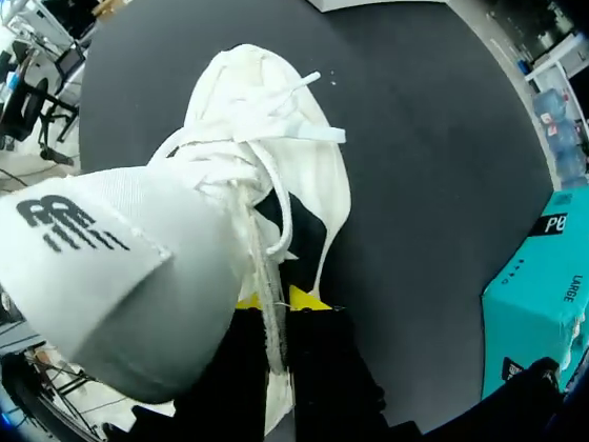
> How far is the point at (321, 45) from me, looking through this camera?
19.5 cm
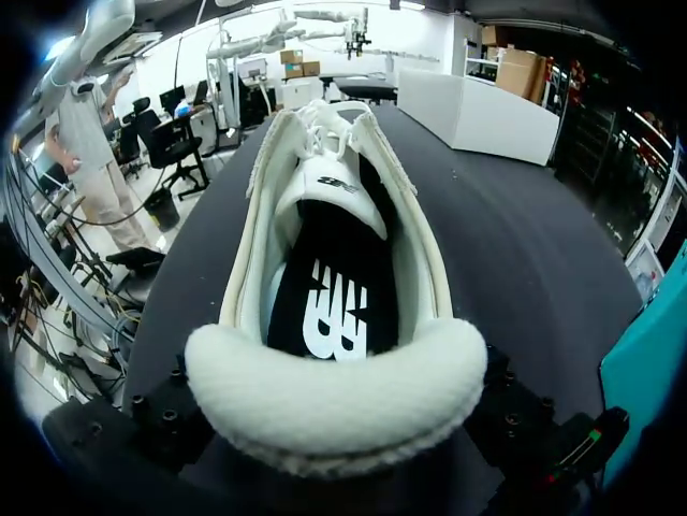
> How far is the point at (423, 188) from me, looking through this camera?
25.2 cm
